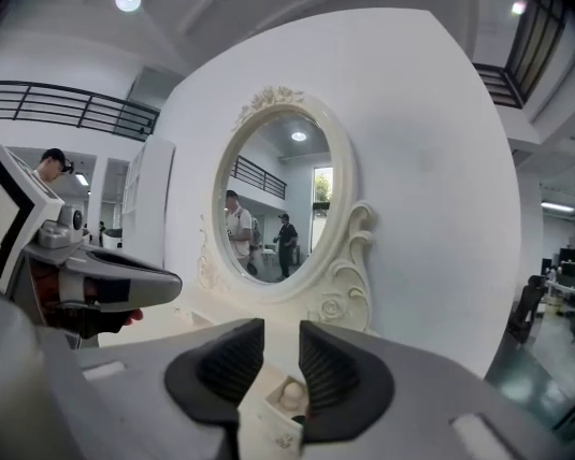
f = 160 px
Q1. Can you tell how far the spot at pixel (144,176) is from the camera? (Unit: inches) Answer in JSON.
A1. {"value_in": 41}

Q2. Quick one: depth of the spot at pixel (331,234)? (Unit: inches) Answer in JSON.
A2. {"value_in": 13}

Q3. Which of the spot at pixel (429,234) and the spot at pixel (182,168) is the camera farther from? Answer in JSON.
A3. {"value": "spot at pixel (182,168)"}

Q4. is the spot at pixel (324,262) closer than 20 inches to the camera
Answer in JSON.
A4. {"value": true}

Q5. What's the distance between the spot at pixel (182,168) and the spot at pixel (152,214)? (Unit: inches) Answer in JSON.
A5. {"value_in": 18}

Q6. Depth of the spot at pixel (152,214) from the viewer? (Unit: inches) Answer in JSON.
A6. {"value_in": 43}

